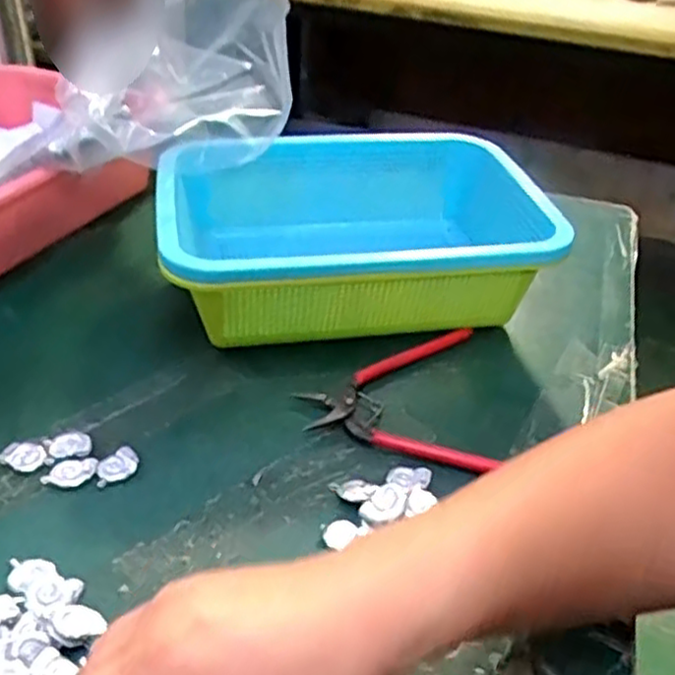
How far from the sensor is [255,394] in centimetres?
45.1

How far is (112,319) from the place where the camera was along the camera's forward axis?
0.505 meters

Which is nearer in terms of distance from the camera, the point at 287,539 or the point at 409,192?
the point at 287,539

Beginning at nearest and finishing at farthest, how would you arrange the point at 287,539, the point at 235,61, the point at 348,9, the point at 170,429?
1. the point at 287,539
2. the point at 170,429
3. the point at 235,61
4. the point at 348,9

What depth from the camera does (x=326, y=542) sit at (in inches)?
14.26

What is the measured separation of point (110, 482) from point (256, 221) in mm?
262

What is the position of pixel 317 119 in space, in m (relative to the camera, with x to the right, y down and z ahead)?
(-0.057, -0.618, 2.052)

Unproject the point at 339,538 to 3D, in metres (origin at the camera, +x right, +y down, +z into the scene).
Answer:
(0.001, 0.101, 0.362)

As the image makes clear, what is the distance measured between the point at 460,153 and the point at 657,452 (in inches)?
13.45

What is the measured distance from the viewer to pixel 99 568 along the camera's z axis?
1.138 ft

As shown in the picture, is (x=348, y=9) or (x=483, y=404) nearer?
(x=483, y=404)

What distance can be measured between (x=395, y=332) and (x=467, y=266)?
81 millimetres

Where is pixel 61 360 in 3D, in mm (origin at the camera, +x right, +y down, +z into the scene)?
(-178, 15, 467)

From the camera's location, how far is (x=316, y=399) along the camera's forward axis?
44.2 cm

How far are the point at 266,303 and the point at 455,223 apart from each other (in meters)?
0.220

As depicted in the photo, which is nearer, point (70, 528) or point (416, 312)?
point (70, 528)

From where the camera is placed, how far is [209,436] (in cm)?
42.1

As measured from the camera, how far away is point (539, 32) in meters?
1.245

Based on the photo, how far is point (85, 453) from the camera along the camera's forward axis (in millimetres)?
401

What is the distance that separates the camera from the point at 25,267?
1.828ft

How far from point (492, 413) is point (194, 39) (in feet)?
1.326

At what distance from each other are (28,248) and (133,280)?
8.3 centimetres

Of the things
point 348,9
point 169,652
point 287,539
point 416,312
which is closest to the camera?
point 169,652
